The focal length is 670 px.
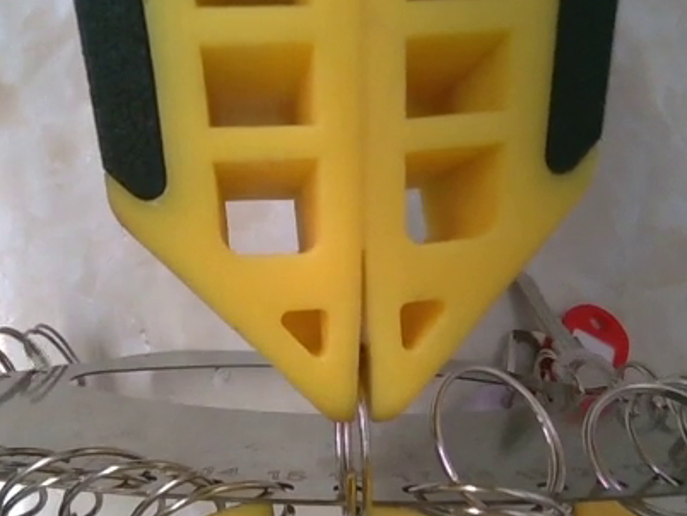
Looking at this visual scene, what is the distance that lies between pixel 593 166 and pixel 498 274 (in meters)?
0.015

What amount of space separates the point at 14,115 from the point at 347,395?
0.182 m

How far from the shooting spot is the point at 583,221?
228 millimetres

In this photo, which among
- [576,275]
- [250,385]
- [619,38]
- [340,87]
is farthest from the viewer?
[619,38]

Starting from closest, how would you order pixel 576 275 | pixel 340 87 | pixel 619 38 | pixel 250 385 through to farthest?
pixel 340 87 → pixel 250 385 → pixel 576 275 → pixel 619 38

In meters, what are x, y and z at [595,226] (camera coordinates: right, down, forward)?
(0.084, -0.010, 0.228)

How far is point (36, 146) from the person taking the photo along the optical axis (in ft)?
0.689

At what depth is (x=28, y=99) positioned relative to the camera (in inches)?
8.40

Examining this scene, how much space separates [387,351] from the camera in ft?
0.252

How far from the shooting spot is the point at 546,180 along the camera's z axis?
2.90 inches

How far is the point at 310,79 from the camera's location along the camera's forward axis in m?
0.067

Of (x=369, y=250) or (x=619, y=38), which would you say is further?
(x=619, y=38)

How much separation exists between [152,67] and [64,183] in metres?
0.161

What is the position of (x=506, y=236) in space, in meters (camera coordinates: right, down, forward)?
(0.018, -0.002, 0.075)

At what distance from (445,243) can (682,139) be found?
0.202 meters

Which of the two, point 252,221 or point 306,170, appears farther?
point 252,221

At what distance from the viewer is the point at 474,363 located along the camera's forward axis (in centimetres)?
21.1

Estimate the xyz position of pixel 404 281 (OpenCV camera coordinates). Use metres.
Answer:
(0.007, 0.003, 0.074)

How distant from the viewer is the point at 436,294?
0.248 ft

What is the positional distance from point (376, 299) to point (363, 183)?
1.3 cm

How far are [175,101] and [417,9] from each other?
0.025 meters

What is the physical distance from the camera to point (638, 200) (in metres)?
0.232
